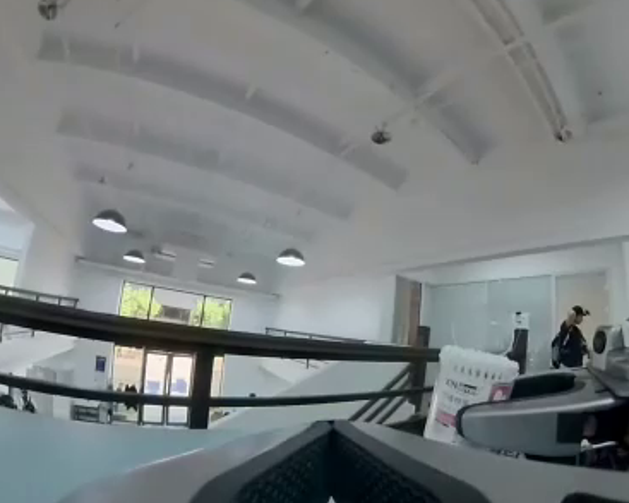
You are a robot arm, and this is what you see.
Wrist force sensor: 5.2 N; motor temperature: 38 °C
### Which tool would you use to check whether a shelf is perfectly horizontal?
A spirit level

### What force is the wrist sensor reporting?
5.2 N

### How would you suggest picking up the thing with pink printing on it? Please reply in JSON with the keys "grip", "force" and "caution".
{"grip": "hold it by both sides, near the middle", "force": "gentle", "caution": "it looks like soft packaging, so avoid crushing or tearing it"}

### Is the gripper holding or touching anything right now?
Possibly a white package, at the right

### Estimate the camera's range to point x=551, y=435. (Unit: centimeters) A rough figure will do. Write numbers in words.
Nine centimetres

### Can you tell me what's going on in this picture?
A tilted wide-angle view shows a bright, high-ceilinged white hall with dark railings, hanging lamps and tall windows, with a white package beside grey and black machine parts in front and a person in a dark cap in the background.

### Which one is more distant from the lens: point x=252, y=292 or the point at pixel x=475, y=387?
Point x=252, y=292

